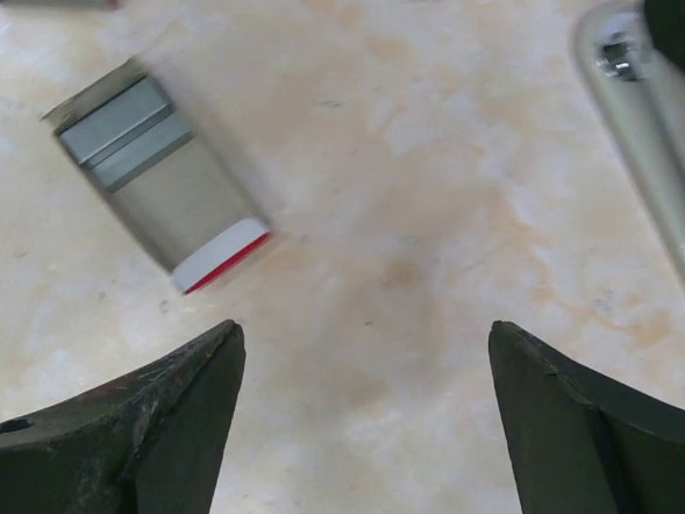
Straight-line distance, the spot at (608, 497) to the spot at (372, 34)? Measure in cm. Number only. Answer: 17.8
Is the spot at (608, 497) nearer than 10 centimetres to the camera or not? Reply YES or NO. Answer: YES
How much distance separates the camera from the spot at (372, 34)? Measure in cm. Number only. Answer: 19.7
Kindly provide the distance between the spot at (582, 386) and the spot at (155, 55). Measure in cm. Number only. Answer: 18.1
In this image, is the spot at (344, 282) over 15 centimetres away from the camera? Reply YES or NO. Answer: YES
